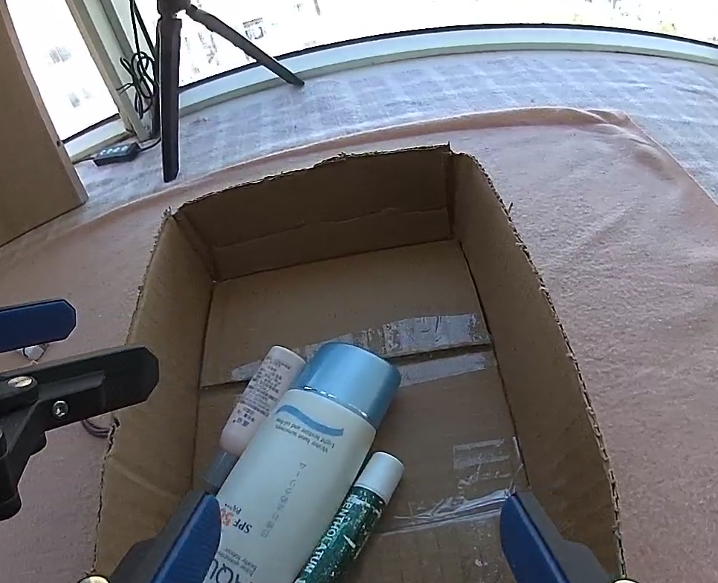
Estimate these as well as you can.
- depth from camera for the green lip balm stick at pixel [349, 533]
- Looks like 15.5 cm.
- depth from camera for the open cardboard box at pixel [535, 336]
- Looks like 16.7 cm.
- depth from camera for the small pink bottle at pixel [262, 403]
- Looks like 19.6 cm.
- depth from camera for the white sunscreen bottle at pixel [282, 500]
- Looks like 15.4 cm.
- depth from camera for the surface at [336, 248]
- Looks like 27.0 cm.
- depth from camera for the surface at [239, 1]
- Looks like 45.1 cm.
